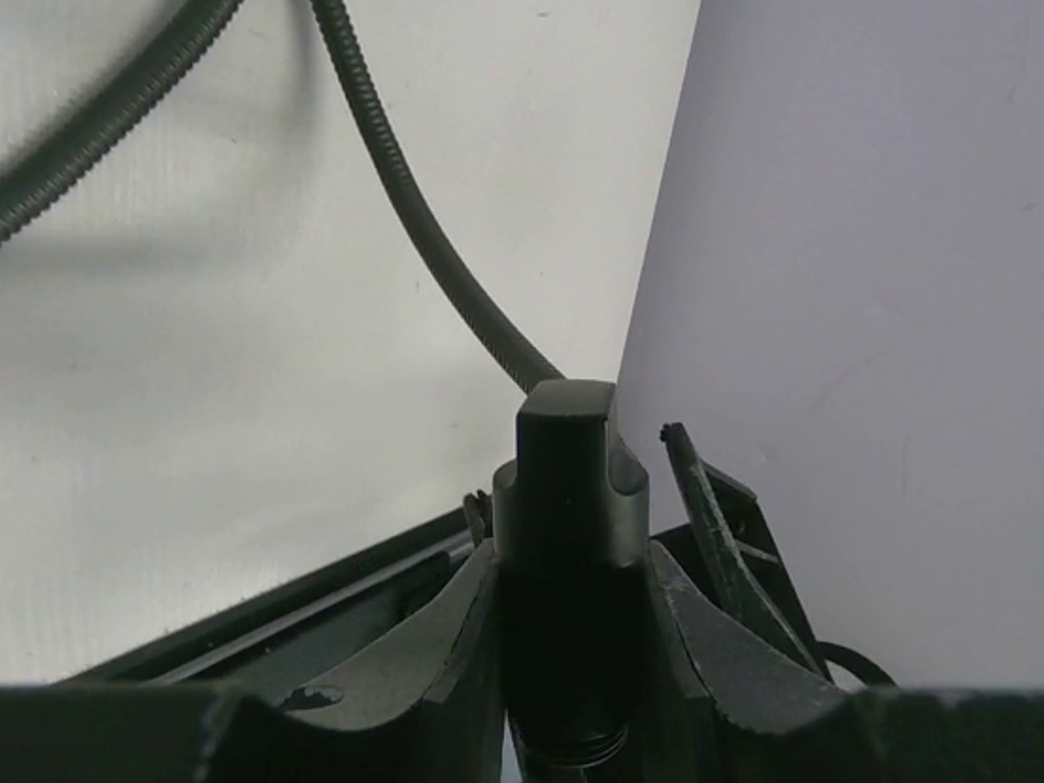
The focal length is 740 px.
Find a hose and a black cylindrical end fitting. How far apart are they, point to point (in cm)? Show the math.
Hose: at (21, 193), depth ~ 22.2 cm
Black cylindrical end fitting: at (571, 500), depth ~ 11.1 cm
Offset in the image plane ~ 19.0 cm
Depth offset = 22.2 - 11.1 = 11.1 cm
Distance = sqrt(offset in the image plane**2 + depth offset**2) = sqrt(19.0**2 + 11.1**2) = 22.0 cm
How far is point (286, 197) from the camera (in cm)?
32.7
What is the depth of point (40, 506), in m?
0.269
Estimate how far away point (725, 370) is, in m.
0.794
